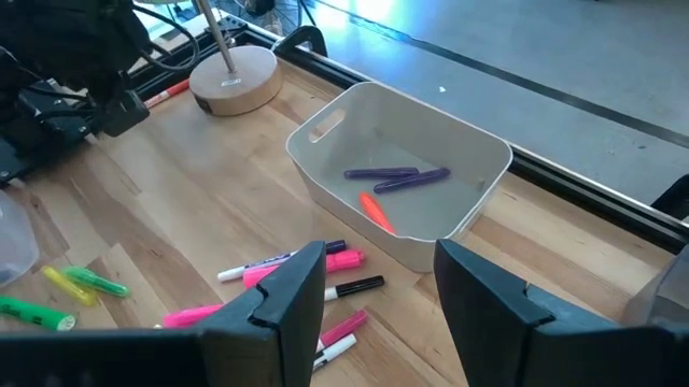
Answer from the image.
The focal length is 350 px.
Prompt: If I crop the image to keep only what lies right of the gripper, will the green marker at column 78, row 273 still be in the crop?
Response: no

Prompt: Taking x to grow rightward, would the offset dx = x_centre - x_object for the green marker at column 78, row 273 be positive or negative?
Response: positive

Prompt: Coming at the purple marker at column 432, row 176 from the side nearest the gripper: is that from the right or left in the image?
Response: left

Prompt: In a mirror-image copy of the picture, is the stubby yellow plastic highlighter at column 82, row 295 farther right than the purple marker at column 432, row 176?
Response: yes

